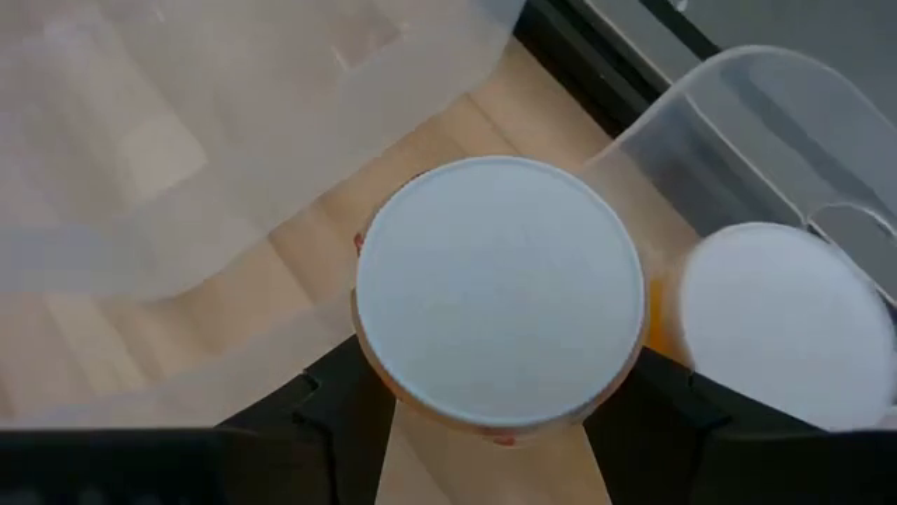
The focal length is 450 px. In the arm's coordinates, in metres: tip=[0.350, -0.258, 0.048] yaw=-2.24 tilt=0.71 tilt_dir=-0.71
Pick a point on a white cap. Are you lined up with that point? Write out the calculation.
White cap: pixel (499, 292)
Spot straight below the gripper: (489, 333)
Offset right in the image ≈ -0.005 m, ignoring height (the point only appears right of the landing spot because of the viewpoint)
Offset up in the image ≈ -0.002 m
Image right, in the arm's axes = (cos(yaw), sin(yaw)) = (cos(-2.24), sin(-2.24)) = (-0.620, -0.784)
Image up, in the arm's axes = (-sin(yaw), cos(yaw)) = (0.784, -0.620)
Move = offset right × image right + offset up × image up = -0.005 × (-0.620, -0.784) + (-0.002) × (0.784, -0.620) = (0.002, 0.005) m
New position = tip + move = (0.350, -0.258) + (0.002, 0.005) = (0.352, -0.253) m
Distance to move = √(0.002² + 0.005²) = 0.005 m
Lined up (within 0.02 m)? 0.005 < 0.02, so yes
